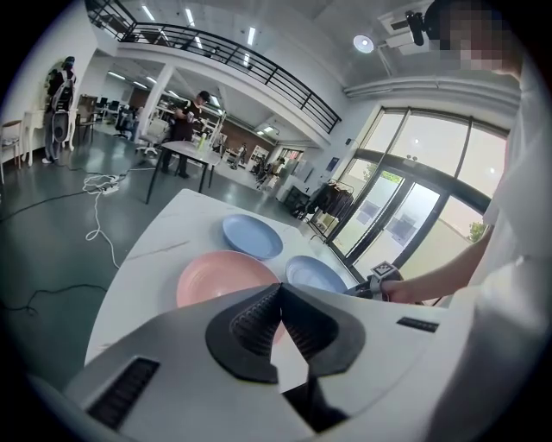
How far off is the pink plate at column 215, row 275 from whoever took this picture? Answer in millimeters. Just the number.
284
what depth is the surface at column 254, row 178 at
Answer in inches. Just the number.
209.1
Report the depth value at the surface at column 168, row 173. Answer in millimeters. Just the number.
2079
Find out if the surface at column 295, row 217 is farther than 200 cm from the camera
Yes.
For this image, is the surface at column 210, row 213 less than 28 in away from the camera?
Yes.
